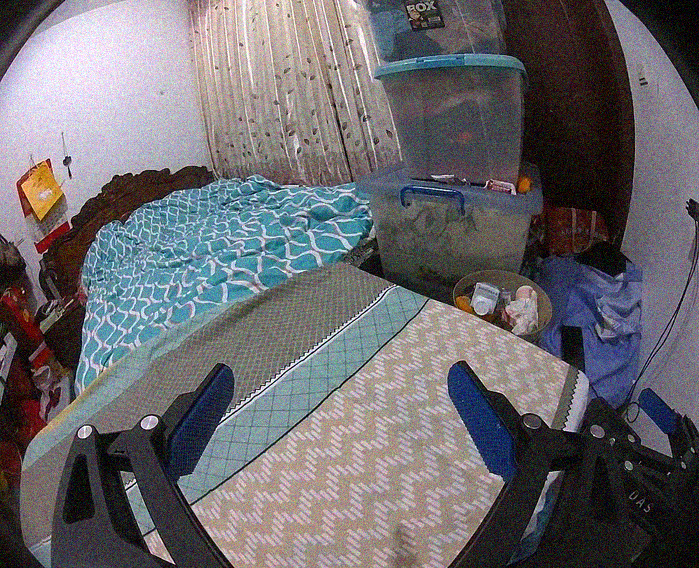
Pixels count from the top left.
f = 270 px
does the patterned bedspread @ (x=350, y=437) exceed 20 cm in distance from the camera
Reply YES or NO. YES
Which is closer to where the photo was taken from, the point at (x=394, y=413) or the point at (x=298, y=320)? The point at (x=394, y=413)
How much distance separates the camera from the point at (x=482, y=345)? 37.0 cm
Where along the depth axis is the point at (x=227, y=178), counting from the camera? 212.4 cm
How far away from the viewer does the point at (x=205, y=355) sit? 45.7 cm
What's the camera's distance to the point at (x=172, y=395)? 37.8 cm
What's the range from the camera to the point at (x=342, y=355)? 41.1 cm
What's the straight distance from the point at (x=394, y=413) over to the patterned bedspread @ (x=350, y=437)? 6.3 cm
